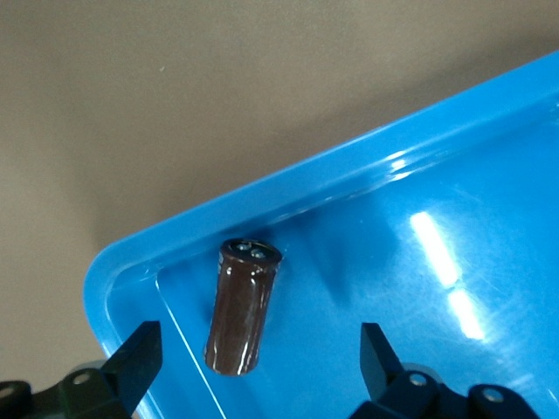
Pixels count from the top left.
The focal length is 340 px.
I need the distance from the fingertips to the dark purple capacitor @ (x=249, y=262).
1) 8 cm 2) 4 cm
2) 4 cm

